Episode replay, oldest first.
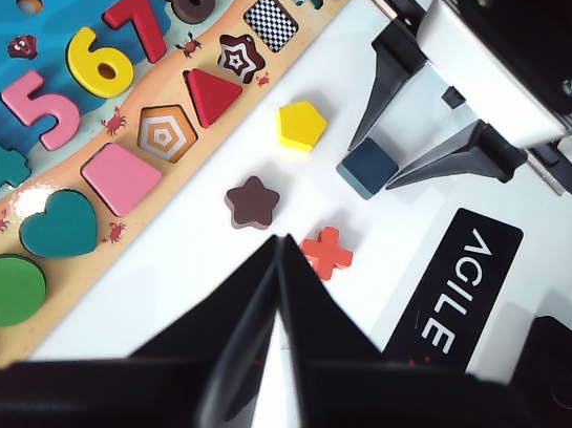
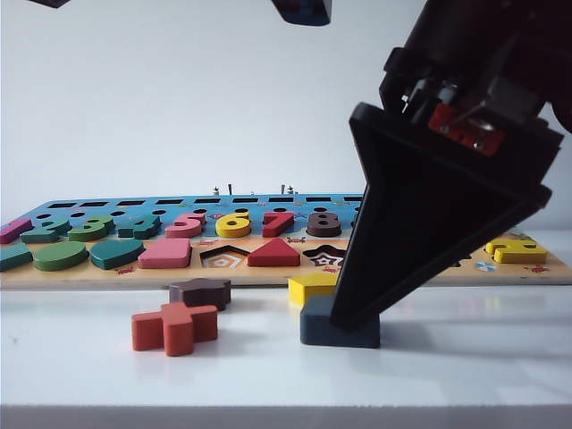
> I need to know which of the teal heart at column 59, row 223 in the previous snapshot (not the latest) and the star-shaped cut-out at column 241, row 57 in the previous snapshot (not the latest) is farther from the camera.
Checking the teal heart at column 59, row 223 in the previous snapshot (not the latest) against the star-shaped cut-out at column 241, row 57 in the previous snapshot (not the latest), the farther from the camera turns out to be the star-shaped cut-out.
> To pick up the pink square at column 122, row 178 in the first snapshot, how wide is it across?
Measured across, the pink square at column 122, row 178 in the first snapshot comes to 3.4 cm.
